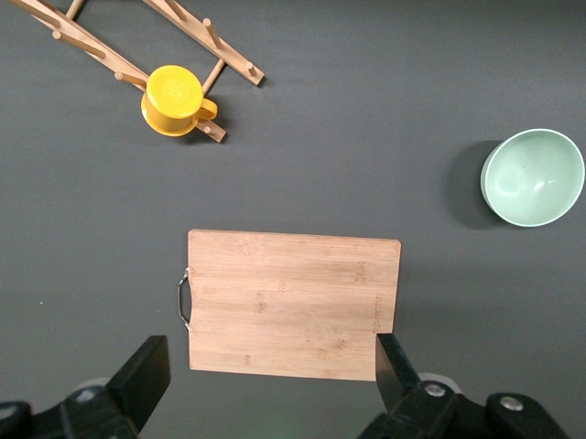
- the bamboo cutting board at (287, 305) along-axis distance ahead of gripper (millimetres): 401
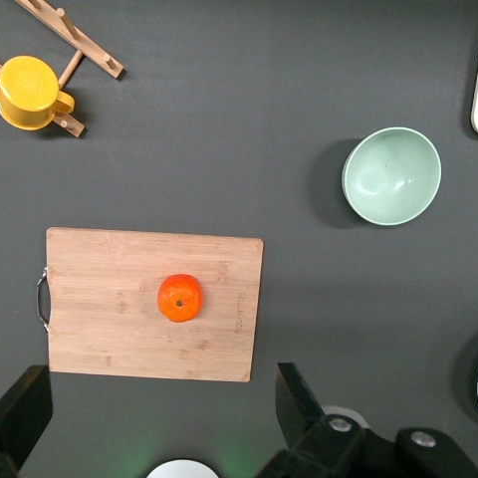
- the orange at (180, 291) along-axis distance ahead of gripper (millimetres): 385
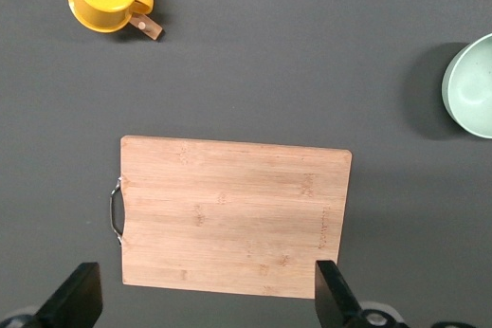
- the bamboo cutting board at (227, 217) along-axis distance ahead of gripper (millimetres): 382
